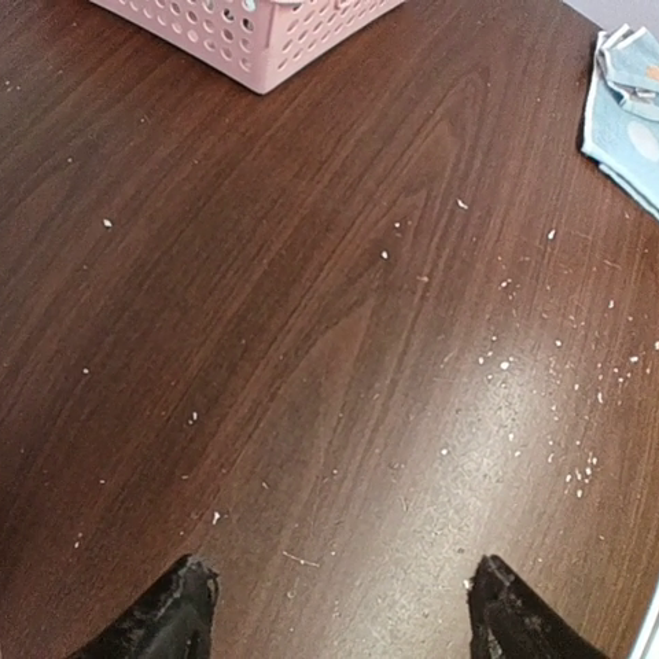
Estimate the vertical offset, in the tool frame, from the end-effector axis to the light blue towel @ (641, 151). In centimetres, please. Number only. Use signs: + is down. -10.9
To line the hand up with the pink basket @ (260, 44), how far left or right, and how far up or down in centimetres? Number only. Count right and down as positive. [-4.4, -14.7]
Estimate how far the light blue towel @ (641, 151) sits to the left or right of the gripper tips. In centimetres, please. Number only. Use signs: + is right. 27.4
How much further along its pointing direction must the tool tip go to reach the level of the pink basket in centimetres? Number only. 20.2
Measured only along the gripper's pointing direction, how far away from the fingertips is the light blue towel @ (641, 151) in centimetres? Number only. 31.3
